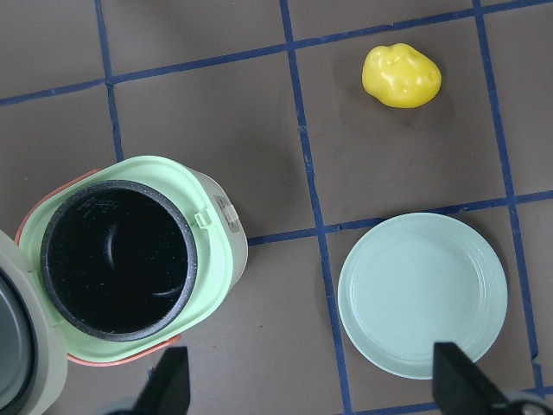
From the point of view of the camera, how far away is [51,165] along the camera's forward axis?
53.9cm

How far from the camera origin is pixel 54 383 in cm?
33.0

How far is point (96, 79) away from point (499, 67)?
0.526m

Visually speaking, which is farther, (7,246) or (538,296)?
(538,296)

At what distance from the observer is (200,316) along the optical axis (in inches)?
14.14

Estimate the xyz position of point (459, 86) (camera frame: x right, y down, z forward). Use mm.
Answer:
(225, -150, 506)

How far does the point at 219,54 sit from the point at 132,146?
168mm

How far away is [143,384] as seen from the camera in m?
0.532

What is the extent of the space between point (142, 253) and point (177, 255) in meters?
0.042

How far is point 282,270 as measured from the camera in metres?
0.521

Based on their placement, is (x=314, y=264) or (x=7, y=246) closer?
(x=7, y=246)

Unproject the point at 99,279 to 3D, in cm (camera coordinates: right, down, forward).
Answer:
(-19.4, 8.0, 42.5)

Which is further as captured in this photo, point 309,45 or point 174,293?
point 309,45

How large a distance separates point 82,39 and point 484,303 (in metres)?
0.627

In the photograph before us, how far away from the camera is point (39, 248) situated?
37.8cm

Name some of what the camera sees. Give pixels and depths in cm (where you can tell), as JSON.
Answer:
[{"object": "black inner pot", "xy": [117, 258], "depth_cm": 45.6}, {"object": "small label", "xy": [225, 211]}]

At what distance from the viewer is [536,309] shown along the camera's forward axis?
0.501m

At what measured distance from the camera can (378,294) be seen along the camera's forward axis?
1.658 feet
